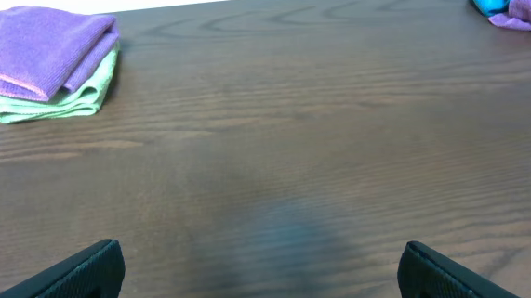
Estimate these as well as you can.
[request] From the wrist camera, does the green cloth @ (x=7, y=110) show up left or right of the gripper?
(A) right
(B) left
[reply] (B) left
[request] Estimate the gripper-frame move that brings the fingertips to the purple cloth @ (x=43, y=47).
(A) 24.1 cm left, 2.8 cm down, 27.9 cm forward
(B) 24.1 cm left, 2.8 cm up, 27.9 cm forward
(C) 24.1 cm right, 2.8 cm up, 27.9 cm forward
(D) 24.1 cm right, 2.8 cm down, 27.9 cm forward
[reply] (B) 24.1 cm left, 2.8 cm up, 27.9 cm forward
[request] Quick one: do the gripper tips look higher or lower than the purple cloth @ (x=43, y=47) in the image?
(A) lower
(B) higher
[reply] (A) lower
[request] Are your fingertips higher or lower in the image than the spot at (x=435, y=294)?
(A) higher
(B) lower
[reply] (A) higher
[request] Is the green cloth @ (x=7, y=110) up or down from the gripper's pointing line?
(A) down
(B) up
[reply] (A) down
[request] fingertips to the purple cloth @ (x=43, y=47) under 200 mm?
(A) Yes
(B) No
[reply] (B) No
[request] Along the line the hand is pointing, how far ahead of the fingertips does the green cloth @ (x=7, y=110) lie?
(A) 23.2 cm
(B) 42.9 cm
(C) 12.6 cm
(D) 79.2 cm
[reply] (A) 23.2 cm
